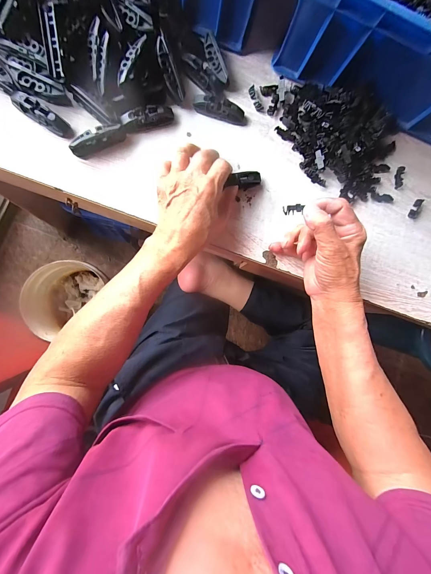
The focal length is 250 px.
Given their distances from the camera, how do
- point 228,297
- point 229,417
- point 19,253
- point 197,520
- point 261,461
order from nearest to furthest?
1. point 197,520
2. point 261,461
3. point 229,417
4. point 228,297
5. point 19,253

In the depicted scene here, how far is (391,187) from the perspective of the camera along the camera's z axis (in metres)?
0.405

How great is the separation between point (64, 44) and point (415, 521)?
0.620 meters

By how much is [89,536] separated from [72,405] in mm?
131

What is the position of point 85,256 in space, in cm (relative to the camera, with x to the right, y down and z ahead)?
(-53.3, -12.6, 104.5)

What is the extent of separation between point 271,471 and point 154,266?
0.770ft

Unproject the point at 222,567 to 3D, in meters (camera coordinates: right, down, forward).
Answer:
(0.004, 0.166, 0.150)

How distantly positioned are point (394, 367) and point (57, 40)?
1.577 meters

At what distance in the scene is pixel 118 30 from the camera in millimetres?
313

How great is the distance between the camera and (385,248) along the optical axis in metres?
0.395

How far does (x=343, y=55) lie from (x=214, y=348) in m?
0.462

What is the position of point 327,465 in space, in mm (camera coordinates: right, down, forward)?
(113, 180, 257)

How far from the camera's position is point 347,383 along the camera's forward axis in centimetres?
30.1

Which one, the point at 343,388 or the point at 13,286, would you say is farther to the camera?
the point at 13,286

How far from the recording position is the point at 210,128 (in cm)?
36.6

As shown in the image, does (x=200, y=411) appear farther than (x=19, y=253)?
No

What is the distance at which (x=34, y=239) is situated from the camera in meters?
1.027

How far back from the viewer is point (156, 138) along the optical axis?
0.350 metres

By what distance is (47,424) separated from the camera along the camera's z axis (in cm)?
23.6

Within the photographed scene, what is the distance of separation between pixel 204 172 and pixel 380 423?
1.142ft

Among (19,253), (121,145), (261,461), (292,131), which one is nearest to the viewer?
(261,461)

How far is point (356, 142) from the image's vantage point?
366 millimetres
